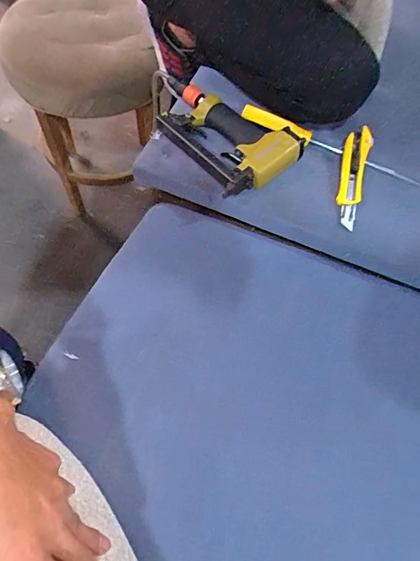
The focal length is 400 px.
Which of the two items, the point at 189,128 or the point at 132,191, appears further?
the point at 132,191

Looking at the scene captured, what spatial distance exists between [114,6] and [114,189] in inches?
25.18

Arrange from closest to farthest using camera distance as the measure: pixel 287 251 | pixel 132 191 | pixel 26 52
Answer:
pixel 287 251 < pixel 26 52 < pixel 132 191

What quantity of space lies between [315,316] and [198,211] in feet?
0.78

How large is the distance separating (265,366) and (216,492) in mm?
161

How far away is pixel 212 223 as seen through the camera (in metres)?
0.60

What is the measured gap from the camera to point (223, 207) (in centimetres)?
60.1

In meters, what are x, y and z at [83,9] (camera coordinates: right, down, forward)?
(-0.335, -0.714, 1.034)

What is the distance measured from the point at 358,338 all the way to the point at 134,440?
0.32 m

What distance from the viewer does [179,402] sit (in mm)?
493

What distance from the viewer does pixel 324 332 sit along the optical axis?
1.763ft

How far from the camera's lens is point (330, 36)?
55.7 cm

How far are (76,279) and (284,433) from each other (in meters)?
1.18

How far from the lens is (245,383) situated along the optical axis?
515 millimetres

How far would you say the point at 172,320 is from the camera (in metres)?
0.54

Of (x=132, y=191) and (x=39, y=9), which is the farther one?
(x=132, y=191)

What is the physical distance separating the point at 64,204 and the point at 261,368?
1290 millimetres

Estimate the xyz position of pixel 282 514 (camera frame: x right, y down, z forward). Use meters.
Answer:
(0.080, 0.259, 0.442)

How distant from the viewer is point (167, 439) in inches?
18.40

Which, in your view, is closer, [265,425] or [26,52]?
[265,425]

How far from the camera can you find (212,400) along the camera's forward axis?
0.50 meters

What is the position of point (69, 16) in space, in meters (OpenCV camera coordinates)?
(-0.380, -0.712, 1.057)

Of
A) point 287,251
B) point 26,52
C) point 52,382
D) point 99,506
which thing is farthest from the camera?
point 26,52
